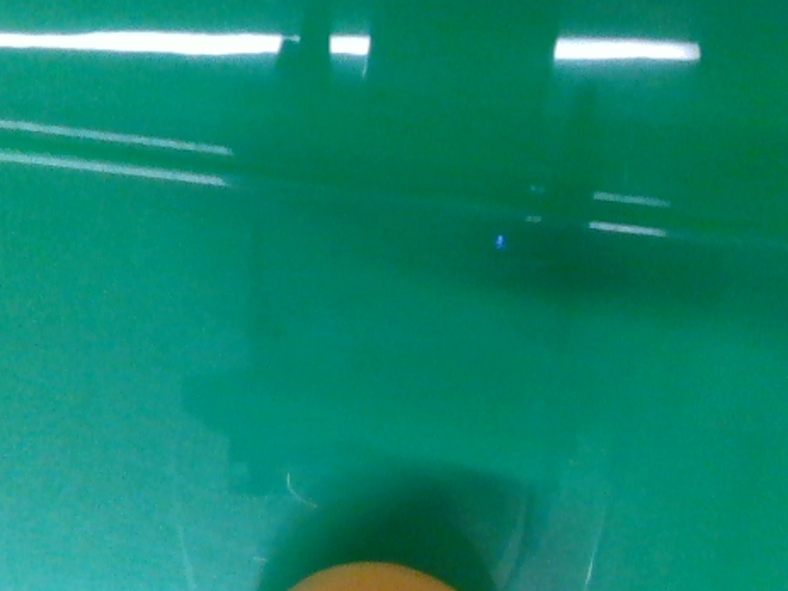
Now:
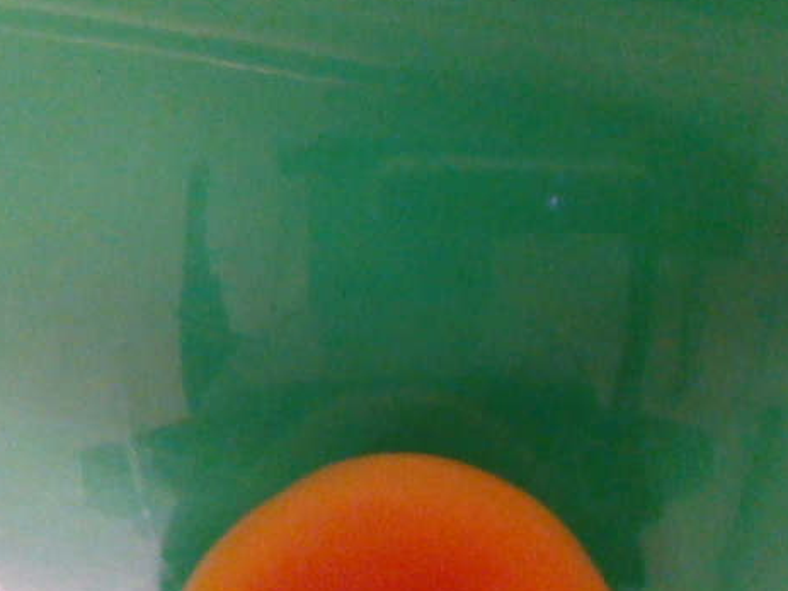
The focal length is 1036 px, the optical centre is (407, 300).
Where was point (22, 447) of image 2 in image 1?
[119, 563]
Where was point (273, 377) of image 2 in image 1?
[287, 508]
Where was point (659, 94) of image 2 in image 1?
[540, 307]
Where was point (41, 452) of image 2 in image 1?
[131, 566]
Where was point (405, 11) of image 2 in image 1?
[367, 260]
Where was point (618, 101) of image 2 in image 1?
[513, 312]
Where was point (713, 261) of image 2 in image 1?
[584, 416]
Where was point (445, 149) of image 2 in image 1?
[398, 349]
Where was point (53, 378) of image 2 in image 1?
[138, 516]
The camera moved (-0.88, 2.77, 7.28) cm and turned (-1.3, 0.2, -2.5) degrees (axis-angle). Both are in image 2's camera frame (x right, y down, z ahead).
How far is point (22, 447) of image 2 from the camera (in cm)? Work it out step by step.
In image 1: (119, 563)
Lens distortion: small
With the camera's turn undone = (119, 563) rotated by (1.3, -0.2, 2.5) degrees = (106, 526)
Disparity in x = 106 - 22 = 84 px
Pixels from centre = 106 - 407 = -301 px
Depth = (focal length * move right - pixels from centre * move ahead) / disparity = (1036 * (-0.88) - (-301) * 7.28) / 84 = (-911.68 - (-2191.28)) / 84 = 1279.6 / 84 = 15.2 cm
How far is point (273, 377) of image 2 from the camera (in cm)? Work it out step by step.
In image 1: (287, 508)
Lens distortion: small
With the camera's turn undone = (287, 508) rotated by (1.3, -0.2, 2.5) degrees = (275, 478)
Disparity in y = 478 - 377 = 101 px
Pixels from centre = 478 - 300 = 178 px
Depth = (focal length * move down - pixels from centre * move ahead) / disparity = (1036 * 2.77 - 178 * 7.28) / 101 = (2869.72 - 1295.84) / 101 = 1573.88 / 101 = 15.6 cm
